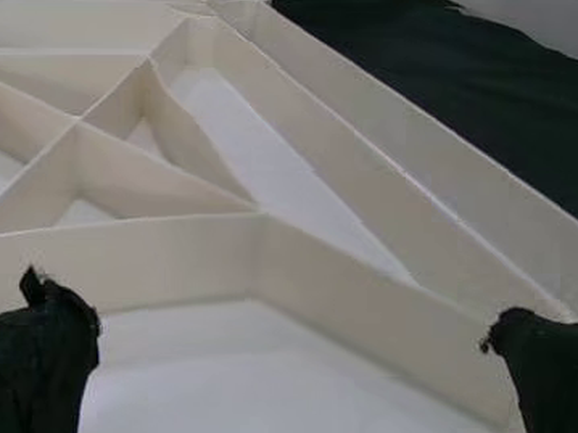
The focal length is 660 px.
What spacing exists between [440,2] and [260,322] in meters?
0.657

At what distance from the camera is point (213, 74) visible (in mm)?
442

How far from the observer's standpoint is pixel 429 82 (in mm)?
505

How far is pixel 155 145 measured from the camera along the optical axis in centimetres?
32.9

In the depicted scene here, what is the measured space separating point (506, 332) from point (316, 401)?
0.104 meters

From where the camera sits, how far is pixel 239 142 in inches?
13.90

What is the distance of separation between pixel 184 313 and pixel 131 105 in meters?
0.151

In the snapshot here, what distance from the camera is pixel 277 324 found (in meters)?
0.225

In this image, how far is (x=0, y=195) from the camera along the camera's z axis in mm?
213

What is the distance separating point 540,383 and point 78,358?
2.55 inches

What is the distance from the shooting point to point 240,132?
0.365m

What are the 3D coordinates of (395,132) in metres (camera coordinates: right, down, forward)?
(0.054, -0.042, 0.344)

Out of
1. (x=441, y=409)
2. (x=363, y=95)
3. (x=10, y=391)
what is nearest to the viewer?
(x=10, y=391)

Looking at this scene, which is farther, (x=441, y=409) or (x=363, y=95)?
(x=363, y=95)

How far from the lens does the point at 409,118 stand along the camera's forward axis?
0.338 metres

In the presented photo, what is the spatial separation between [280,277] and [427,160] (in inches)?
4.83

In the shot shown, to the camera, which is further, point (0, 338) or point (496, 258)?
point (496, 258)

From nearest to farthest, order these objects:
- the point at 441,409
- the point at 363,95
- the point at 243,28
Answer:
the point at 441,409 < the point at 363,95 < the point at 243,28

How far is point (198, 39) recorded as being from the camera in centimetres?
45.5

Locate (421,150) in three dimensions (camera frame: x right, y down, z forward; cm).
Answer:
(6.4, -3.1, 32.6)

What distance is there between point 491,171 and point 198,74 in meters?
0.220

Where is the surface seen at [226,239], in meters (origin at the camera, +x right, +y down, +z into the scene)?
(-0.022, 0.008, 0.228)
